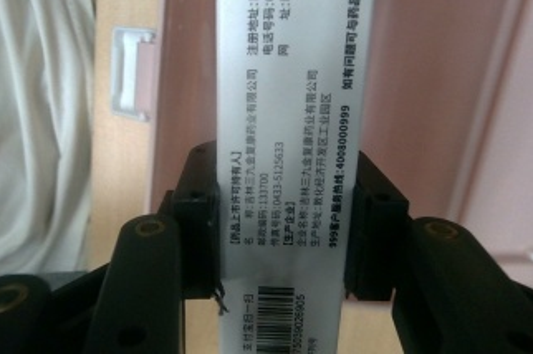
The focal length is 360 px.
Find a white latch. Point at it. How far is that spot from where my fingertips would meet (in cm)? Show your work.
Where the fingertips would meet: at (266, 176), depth: about 11.2 cm
White latch: at (131, 45), depth: about 27.5 cm
Forward = object depth - fingertip depth = 27.5 - 11.2 = 16.3 cm
Right of the fingertips: about -9.0 cm
Down from the fingertips: about -9.1 cm
Straight-line distance = sqrt(forward^2 + right^2 + down^2) = sqrt(16.3^2 + (-9.0)^2 + (-9.1)^2) = 20.7 cm
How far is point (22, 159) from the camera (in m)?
0.295
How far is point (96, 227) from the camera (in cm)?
32.3
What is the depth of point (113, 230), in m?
0.324
